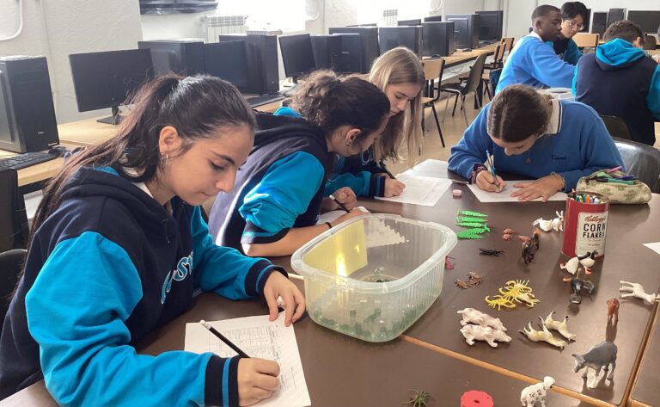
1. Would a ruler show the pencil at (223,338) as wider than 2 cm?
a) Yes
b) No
b
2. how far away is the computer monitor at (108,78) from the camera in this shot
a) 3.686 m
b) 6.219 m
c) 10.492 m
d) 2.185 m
a
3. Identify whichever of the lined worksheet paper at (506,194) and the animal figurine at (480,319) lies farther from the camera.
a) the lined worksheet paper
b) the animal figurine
a
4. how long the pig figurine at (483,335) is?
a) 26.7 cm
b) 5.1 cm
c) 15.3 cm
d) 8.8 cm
d
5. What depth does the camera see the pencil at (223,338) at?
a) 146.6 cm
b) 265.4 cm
a
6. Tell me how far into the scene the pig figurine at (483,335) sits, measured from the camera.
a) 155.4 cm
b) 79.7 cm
a
